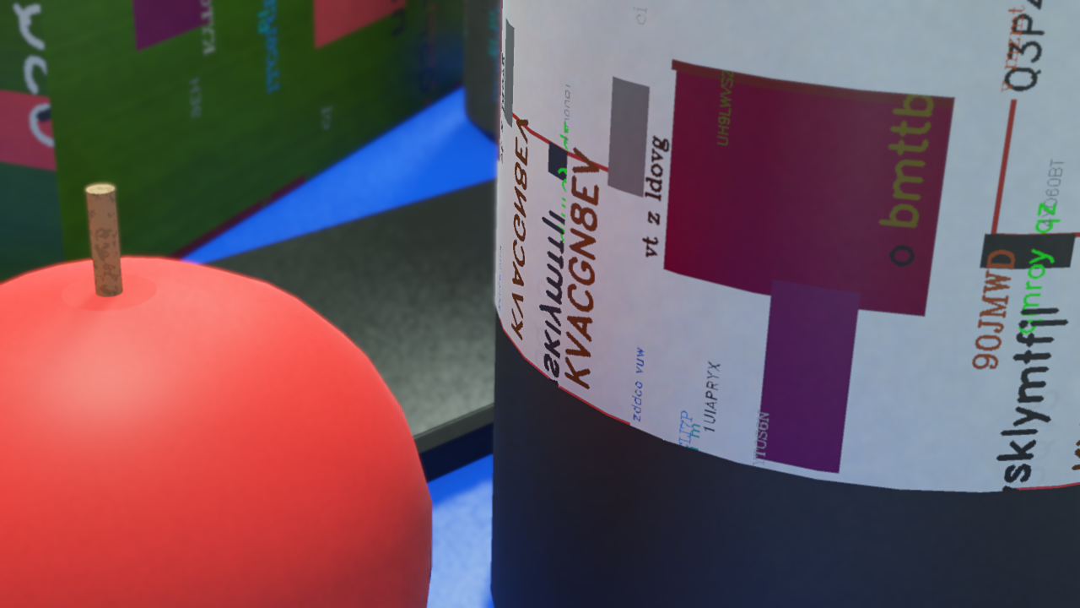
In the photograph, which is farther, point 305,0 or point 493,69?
point 493,69

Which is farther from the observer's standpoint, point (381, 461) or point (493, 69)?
point (493, 69)

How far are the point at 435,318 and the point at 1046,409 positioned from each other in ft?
0.424

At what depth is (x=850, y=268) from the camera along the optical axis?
0.468 feet

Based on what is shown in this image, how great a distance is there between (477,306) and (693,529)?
11.1cm

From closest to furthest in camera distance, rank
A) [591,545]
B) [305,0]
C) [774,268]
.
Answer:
[774,268], [591,545], [305,0]

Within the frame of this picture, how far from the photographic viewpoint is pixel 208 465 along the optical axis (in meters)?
0.135

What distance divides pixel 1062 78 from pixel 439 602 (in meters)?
0.104

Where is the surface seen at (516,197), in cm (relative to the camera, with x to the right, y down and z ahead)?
(-0.2, -1.1, 17.0)

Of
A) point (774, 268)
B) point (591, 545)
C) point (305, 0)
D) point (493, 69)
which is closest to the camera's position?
point (774, 268)

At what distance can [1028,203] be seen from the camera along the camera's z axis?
0.455 feet

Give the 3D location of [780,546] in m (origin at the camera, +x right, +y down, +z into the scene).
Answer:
(0.023, 0.024, 0.156)

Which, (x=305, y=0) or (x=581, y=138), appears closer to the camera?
(x=581, y=138)

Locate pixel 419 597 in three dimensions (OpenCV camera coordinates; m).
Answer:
(-0.012, 0.028, 0.155)

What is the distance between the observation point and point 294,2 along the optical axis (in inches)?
12.70

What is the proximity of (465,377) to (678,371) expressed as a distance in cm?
9.0

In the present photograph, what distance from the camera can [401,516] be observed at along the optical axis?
0.492 feet

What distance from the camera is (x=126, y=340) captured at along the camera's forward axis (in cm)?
14.1

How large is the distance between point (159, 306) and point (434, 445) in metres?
0.082

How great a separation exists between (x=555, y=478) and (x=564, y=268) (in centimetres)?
2.5

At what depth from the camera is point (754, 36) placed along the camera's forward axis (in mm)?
138

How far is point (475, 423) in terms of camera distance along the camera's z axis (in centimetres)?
23.0

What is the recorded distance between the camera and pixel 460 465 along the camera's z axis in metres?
0.229
